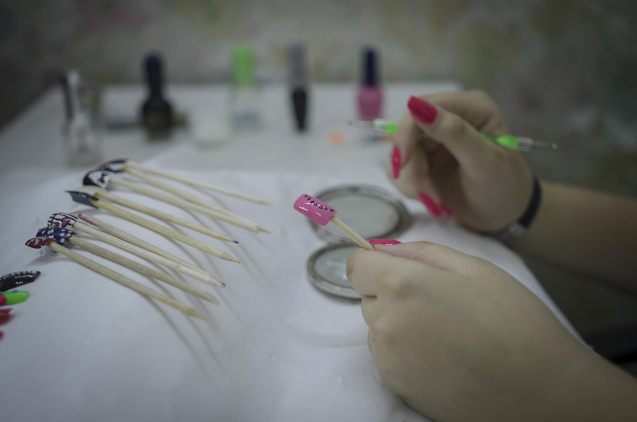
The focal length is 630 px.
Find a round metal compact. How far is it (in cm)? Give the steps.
Position in the image: (363, 222)
Opposite edges: (316, 287), (381, 189)
Span in the image = sqrt((381 - 316)^2 + (287 - 189)^2) = 118 px
Real span ≈ 7.2 cm
Distance = focal length * real span / span in the image = 630 * 7.2 / 118 = 38.4 cm
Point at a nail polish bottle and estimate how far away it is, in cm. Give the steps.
Position in the image: (81, 121)
Opposite edges: (75, 70), (85, 164)
Span in the image = sqrt((85 - 75)^2 + (164 - 70)^2) = 95 px
Real span ≈ 7.4 cm
Distance = focal length * real span / span in the image = 630 * 7.4 / 95 = 49.1 cm
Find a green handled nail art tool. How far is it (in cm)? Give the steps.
Position in the image: (495, 139)
Opposite edges: (347, 122), (556, 147)
Span in the image = sqrt((556 - 347)^2 + (147 - 122)^2) = 210 px
Real span ≈ 12.6 cm
Distance = focal length * real span / span in the image = 630 * 12.6 / 210 = 37.8 cm
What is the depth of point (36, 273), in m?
0.280
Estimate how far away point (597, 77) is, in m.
0.637
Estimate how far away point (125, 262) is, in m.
0.279
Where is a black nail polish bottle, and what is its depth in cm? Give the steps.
Position in the image: (156, 101)
Opposite edges: (151, 53), (159, 138)
Span in the image = sqrt((159 - 151)^2 + (138 - 53)^2) = 85 px
Real span ≈ 7.3 cm
Distance = focal length * real span / span in the image = 630 * 7.3 / 85 = 54.1 cm
